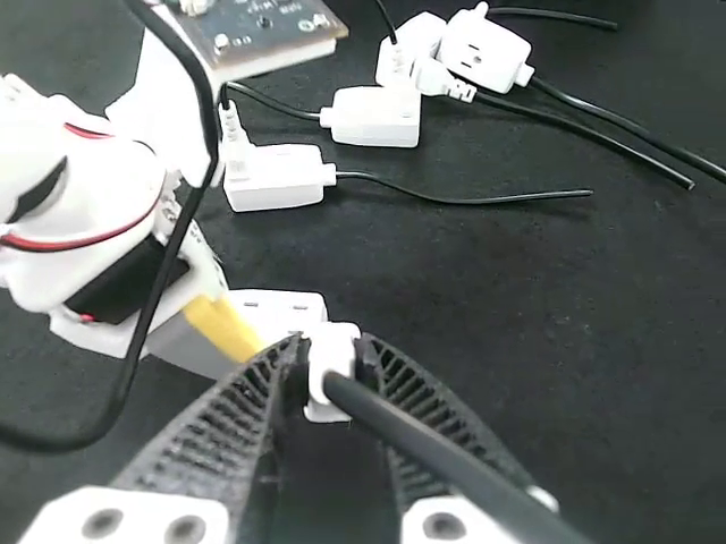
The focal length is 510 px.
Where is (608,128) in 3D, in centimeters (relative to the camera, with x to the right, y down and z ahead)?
(13.7, -7.4, 28.2)

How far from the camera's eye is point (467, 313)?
0.234 meters

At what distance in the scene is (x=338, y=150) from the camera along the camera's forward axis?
0.932ft

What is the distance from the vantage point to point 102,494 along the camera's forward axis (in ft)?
0.250

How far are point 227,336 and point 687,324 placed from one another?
195 mm

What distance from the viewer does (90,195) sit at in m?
0.138

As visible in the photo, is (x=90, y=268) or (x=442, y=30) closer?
(x=90, y=268)

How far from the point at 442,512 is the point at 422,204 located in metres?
0.201

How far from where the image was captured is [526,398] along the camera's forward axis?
0.701ft

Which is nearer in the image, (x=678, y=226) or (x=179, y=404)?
(x=179, y=404)

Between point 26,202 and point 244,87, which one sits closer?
point 26,202

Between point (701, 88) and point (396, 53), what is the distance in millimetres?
175

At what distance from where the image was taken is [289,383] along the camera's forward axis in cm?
11.2

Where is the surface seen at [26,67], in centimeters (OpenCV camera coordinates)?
(-21.2, -12.6, 33.1)

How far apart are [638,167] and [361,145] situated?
0.476 ft

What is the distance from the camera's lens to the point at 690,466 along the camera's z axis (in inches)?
7.78

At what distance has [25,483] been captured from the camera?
20.7 centimetres

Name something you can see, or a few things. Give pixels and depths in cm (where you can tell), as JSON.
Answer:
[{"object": "small white plug", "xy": [334, 338], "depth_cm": 12.7}, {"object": "black cable", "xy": [454, 452]}, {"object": "socket", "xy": [279, 306], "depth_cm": 22.0}]
